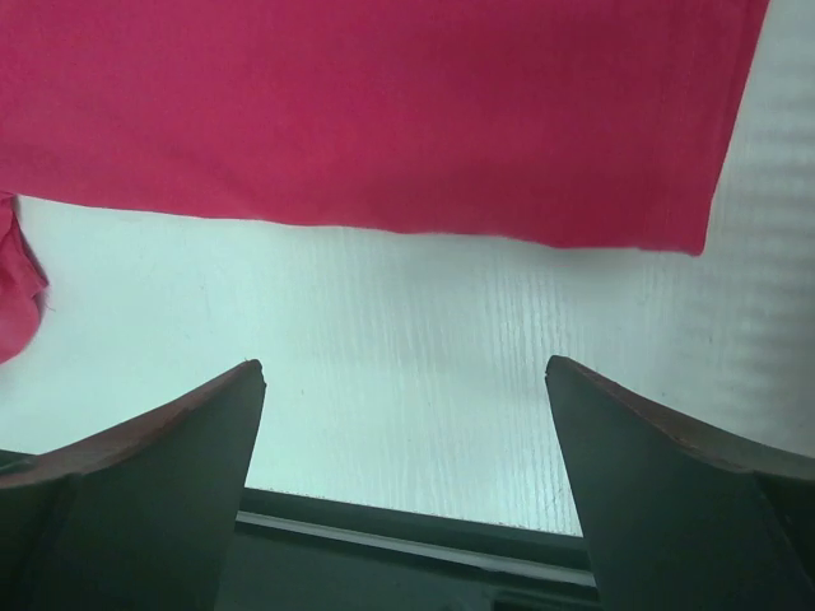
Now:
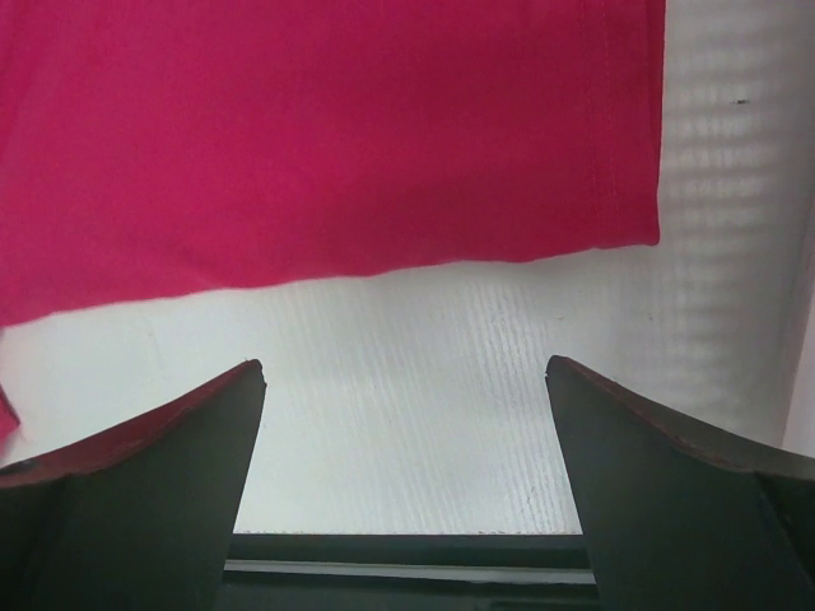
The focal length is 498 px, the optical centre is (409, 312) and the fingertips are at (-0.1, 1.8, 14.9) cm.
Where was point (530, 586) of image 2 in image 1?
[540, 581]
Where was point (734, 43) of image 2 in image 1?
out of view
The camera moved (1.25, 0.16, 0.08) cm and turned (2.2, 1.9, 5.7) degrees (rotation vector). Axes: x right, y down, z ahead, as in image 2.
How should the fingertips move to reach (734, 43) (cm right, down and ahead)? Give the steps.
In image 1: out of view, so can't triangulate
Estimated depth ≈ 16.2 cm
Right of the camera = (x - centre x) · depth / focal length = (734 - 409) · 16.2 / 498 = 10.6 cm
Down from the camera = (y - centre y) · depth / focal length = (43 - 312) · 16.2 / 498 = -8.8 cm
From the fingertips = (right, down, depth) - fingertips = (10.6, -8.8, 16.2) - (-0.1, 1.8, 14.9) = (10.7, -10.6, 1.3) cm
Between the fingers? no
